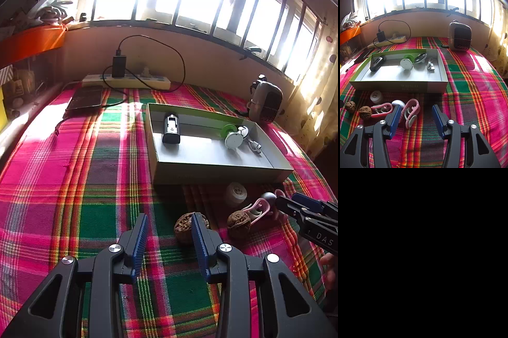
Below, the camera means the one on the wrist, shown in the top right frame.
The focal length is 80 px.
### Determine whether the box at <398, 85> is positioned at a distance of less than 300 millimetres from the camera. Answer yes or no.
yes

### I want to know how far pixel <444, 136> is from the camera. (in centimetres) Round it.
6

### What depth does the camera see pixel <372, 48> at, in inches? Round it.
15

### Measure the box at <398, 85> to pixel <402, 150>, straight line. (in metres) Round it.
0.12

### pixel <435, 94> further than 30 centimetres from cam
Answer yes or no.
no

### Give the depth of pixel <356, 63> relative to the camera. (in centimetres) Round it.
28

